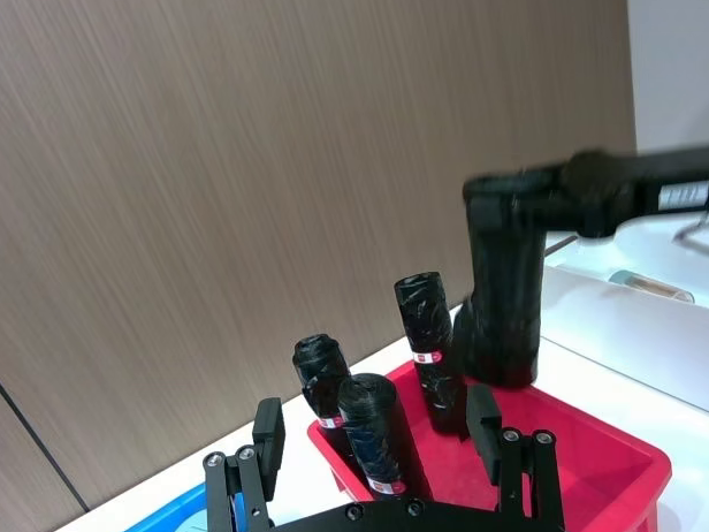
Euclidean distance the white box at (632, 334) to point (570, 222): 24 cm
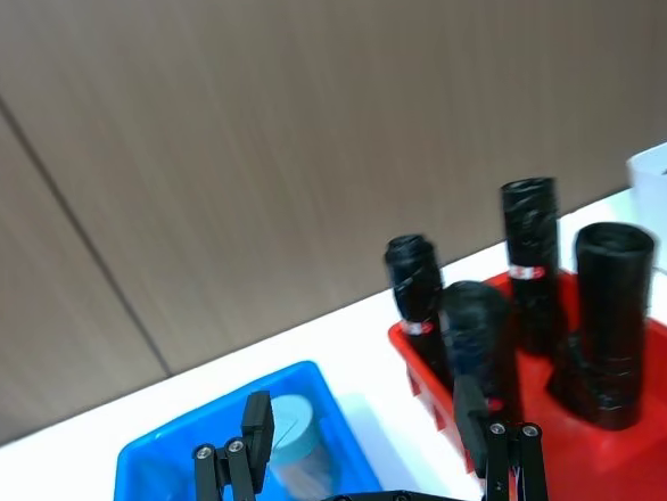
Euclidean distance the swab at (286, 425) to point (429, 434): 14 cm
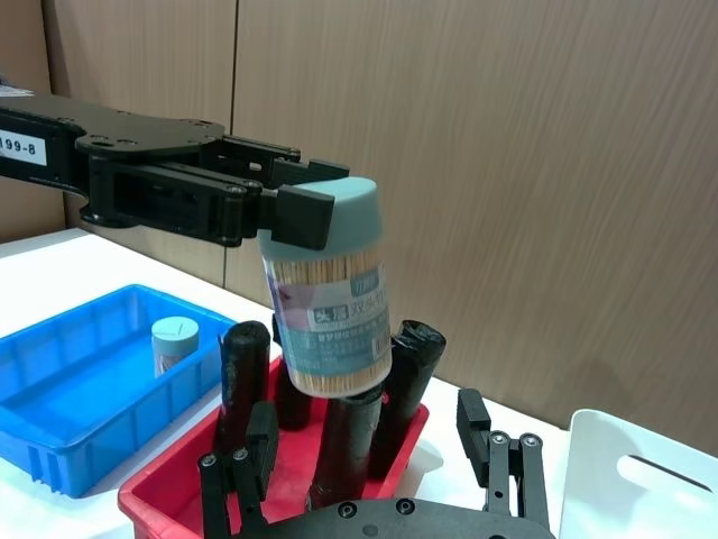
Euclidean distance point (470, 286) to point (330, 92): 31 cm
